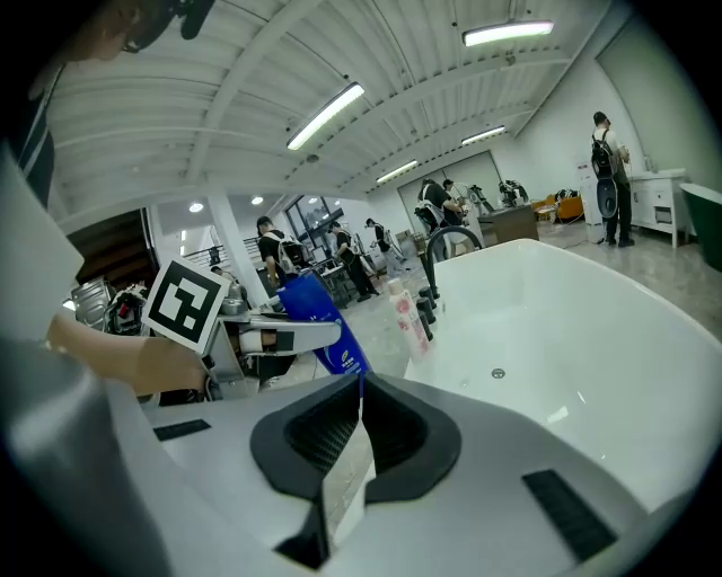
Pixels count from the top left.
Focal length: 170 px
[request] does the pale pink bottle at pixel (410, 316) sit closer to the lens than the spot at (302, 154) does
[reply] yes
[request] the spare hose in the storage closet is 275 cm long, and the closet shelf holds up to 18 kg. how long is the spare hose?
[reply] 275 cm
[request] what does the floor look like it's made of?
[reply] it looks like polished stone or tile.
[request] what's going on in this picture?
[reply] it's a fisheye view from a gripper next to a white tub in a bright workshop-like room, where several people wearing backpacks are standing around.
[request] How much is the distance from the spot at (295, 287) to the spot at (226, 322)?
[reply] Close to 8.4 cm.
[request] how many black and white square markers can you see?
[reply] there's just one.
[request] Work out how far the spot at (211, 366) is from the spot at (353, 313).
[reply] I'd say 268.0 cm.
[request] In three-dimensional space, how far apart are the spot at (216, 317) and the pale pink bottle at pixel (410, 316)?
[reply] roughly 34.3 cm
